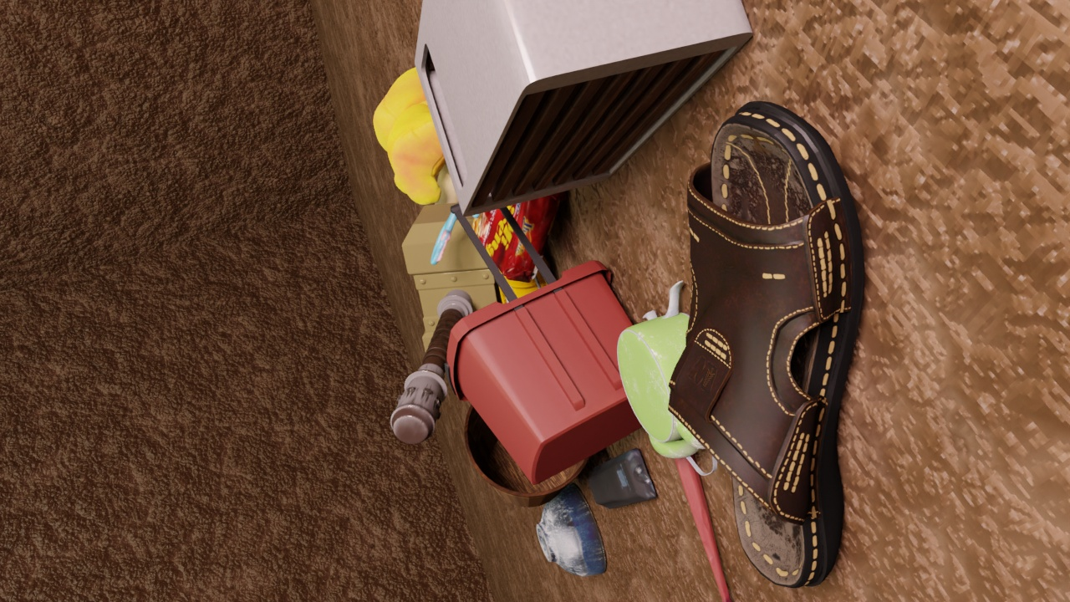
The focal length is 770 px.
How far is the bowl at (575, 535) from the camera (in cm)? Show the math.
Edges: (562, 488), (598, 574)
Real size parallel to the image plane ≈ 11.5 cm
Apparent size = √((598 − 562)² + (574 − 488)²) = 93 px
Depth = focal length × real size / apparent size = 770 × 11.5 / 93 = 95.2 cm
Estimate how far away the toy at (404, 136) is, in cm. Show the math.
Edges: (395, 80), (434, 203)
Real size parallel to the image plane ≈ 15.9 cm
Apparent size = √((434 − 395)² + (203 − 80)²) = 129 px
Depth = focal length × real size / apparent size = 770 × 15.9 / 129 = 94.9 cm
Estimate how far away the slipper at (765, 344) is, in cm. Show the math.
Edges: (793, 111), (753, 565)
Real size parallel to the image plane ≈ 22.3 cm
Apparent size = √((793 − 753)² + (565 − 111)²) = 456 px
Depth = focal length × real size / apparent size = 770 × 22.3 / 456 = 37.7 cm
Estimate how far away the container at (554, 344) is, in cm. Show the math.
Edges: (456, 207), (539, 482)
Real size parallel to the image plane ≈ 23.3 cm
Apparent size = √((539 − 456)² + (482 − 207)²) = 287 px
Depth = focal length × real size / apparent size = 770 × 23.3 / 287 = 62.5 cm
